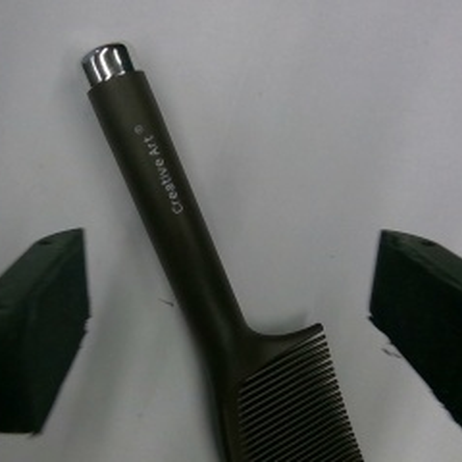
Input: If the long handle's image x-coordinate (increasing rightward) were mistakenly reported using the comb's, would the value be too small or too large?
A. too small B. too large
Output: B.
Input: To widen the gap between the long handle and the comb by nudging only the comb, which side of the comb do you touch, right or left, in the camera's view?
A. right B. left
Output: B.
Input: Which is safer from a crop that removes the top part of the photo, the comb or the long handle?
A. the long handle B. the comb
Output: B.
